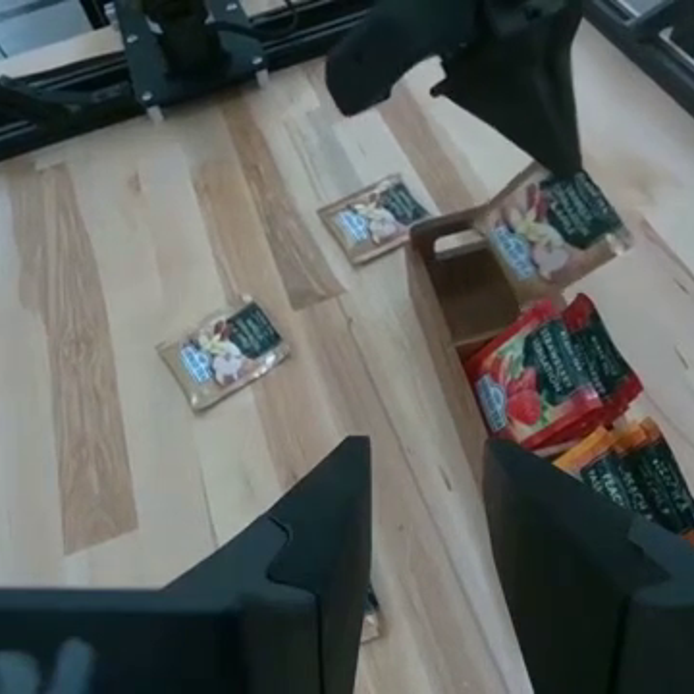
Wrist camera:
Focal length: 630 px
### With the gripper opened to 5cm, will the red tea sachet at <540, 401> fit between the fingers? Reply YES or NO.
NO

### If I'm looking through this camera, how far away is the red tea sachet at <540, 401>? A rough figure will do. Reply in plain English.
The camera is 33cm from the red tea sachet at <540, 401>.

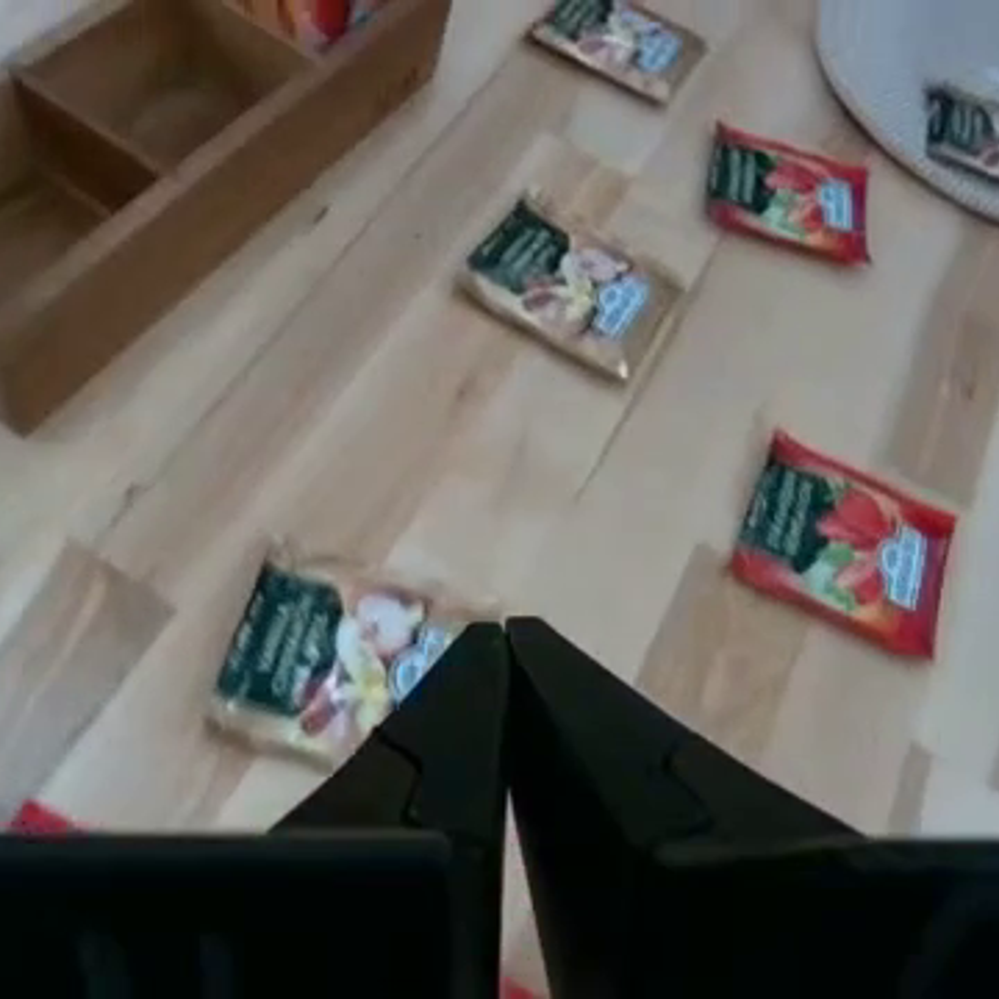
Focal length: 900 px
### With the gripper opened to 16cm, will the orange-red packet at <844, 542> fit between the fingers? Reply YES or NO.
YES

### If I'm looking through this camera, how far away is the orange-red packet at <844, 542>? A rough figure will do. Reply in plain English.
The camera is 32cm from the orange-red packet at <844, 542>.

